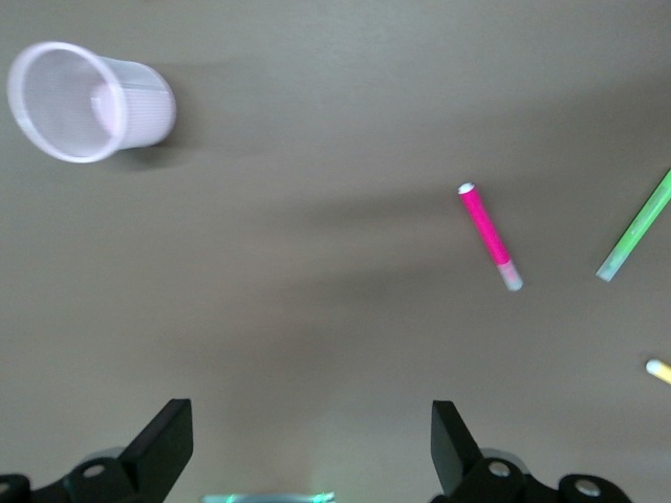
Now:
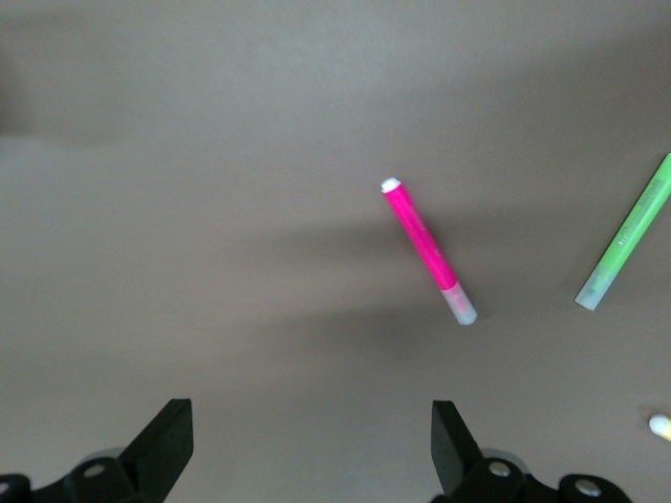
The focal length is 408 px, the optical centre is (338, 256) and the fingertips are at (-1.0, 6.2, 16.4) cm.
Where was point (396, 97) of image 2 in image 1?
[472, 124]
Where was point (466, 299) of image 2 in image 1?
[516, 271]
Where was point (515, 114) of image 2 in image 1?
[557, 136]
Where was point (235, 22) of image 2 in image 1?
[360, 69]
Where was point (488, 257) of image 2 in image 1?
[533, 240]
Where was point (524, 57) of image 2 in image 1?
[565, 95]
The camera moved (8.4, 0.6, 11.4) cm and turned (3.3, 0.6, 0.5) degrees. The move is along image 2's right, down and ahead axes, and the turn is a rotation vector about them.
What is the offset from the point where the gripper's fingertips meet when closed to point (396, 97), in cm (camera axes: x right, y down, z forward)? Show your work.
In image 1: (472, 124)
Lens distortion: small
Without the rotation = (472, 124) rotated by (-3.3, -0.6, -0.5) degrees = (464, 149)
Shift in x = 464 - 396 = 68 px
Pixels from centre = 464 - 338 = 126 px
Depth = (focal length × move right - pixels from centre × move ahead) / shift = (408 × 8.4 - 126 × 11.4) / 68 = (3427.2 - 1436.4) / 68 = 1990.8 / 68 = 29.3 cm
Right of the camera = (x - centre x) × depth / focal length = (396 - 338) × 29.3 / 408 = 4.2 cm
Down from the camera = (y - centre y) × depth / focal length = (97 - 256) × 29.3 / 408 = -11.4 cm
Offset = (right, down, depth) - fingertips = (4.2, -11.4, 29.3) - (-1.0, 6.2, 16.4) = (5.2, -17.6, 12.9) cm
Would closing now pinch that exact spot? no
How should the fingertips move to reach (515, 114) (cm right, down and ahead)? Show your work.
In image 1: (557, 136)
Lens distortion: small
Without the rotation = (557, 136) rotated by (-3.3, -0.6, -0.5) degrees = (547, 160)
Shift in y = 160 - 114 = 46 px
Pixels from centre = 160 - 256 = -96 px
Depth = (focal length × move down - pixels from centre × move ahead) / shift = (408 × 0.6 - (-96) × 11.4) / 46 = (244.8 - (-1094.4)) / 46 = 1339.2 / 46 = 29.1 cm
Right of the camera = (x - centre x) × depth / focal length = (515 - 338) × 29.1 / 408 = 12.6 cm
Down from the camera = (y - centre y) × depth / focal length = (114 - 256) × 29.1 / 408 = -10.1 cm
Offset = (right, down, depth) - fingertips = (12.6, -10.1, 29.1) - (-1.0, 6.2, 16.4) = (13.6, -16.3, 12.7) cm
Would closing now pinch that exact spot? no
